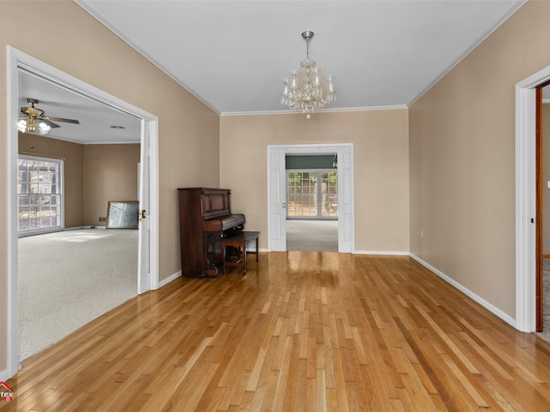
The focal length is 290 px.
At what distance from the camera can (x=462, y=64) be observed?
3.49m

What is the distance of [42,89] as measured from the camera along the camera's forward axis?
4.58 metres

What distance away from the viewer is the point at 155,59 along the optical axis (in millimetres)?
3538

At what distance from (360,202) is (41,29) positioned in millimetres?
5065

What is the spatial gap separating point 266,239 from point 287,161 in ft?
22.3

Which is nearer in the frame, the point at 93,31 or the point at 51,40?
the point at 51,40

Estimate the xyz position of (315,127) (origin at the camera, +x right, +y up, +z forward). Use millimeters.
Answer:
(795, 1567, 5769)

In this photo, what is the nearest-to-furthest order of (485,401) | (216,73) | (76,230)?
(485,401) → (216,73) → (76,230)

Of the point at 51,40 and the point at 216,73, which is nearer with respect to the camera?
the point at 51,40

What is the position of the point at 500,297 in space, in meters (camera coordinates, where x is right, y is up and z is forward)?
(2.17, -0.88, 2.81)

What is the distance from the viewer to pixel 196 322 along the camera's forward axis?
8.87 ft

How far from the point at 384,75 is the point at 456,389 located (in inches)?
150

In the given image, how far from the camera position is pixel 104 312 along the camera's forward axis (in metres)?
2.93

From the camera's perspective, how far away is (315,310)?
296 cm

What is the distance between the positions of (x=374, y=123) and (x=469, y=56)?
2295 millimetres

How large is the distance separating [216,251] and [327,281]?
1.69 m

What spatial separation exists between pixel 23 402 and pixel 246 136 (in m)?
5.07

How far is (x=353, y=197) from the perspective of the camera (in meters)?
5.69

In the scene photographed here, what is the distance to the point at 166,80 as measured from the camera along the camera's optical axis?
3905 mm

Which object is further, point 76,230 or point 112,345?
point 76,230

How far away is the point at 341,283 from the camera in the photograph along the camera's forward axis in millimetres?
3859

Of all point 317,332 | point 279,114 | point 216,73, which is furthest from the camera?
point 279,114

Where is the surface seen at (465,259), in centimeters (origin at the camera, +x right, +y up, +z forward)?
(225, -64, 345)
